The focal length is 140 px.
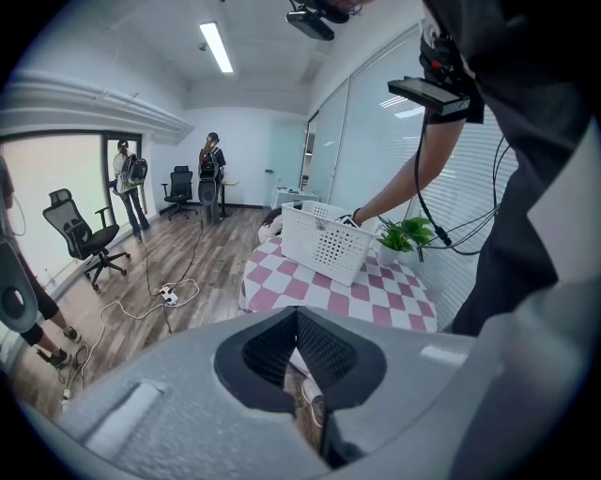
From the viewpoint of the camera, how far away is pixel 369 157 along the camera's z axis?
100.1 centimetres

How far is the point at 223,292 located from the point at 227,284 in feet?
0.381

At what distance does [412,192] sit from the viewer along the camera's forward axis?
1.004ft

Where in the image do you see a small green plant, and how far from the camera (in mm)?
(409, 234), 537 mm

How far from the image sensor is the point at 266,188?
11.732 ft

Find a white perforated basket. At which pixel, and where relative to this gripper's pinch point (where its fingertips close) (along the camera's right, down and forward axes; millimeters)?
(323, 245), offset (78, -31, 362)

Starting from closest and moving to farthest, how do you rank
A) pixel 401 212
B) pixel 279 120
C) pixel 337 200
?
pixel 401 212 → pixel 337 200 → pixel 279 120

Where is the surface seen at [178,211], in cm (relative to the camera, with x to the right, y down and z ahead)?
(-282.9, -64.8, 275.1)

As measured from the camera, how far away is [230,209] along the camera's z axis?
3.432 metres

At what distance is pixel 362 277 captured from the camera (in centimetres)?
54.7

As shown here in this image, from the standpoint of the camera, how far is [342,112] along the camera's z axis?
135.9cm

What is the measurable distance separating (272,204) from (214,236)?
1.120m

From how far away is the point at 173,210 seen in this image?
275.9 cm

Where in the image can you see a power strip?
(169, 294)

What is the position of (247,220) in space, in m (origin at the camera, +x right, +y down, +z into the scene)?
(-1.084, -0.382, 2.919)

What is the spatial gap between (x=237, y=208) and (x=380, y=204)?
3749 millimetres

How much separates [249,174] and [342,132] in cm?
263.3

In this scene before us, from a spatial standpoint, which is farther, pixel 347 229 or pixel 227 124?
pixel 227 124

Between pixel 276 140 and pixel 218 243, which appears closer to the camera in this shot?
pixel 218 243

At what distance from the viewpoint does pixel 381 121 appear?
814 millimetres
